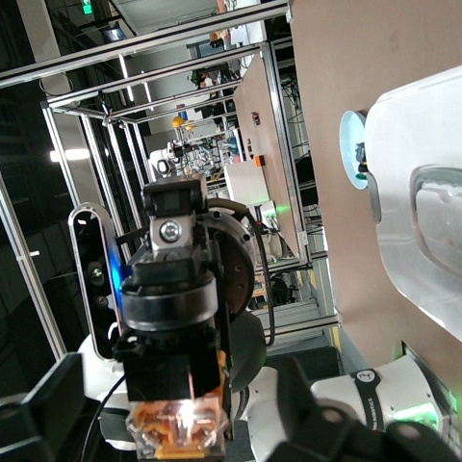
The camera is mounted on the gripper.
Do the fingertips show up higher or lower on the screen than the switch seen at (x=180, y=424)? higher
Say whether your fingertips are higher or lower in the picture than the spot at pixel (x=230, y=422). higher
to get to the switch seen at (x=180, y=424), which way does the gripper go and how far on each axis 0.1 in left; 1.6 in down; 0.8 in forward
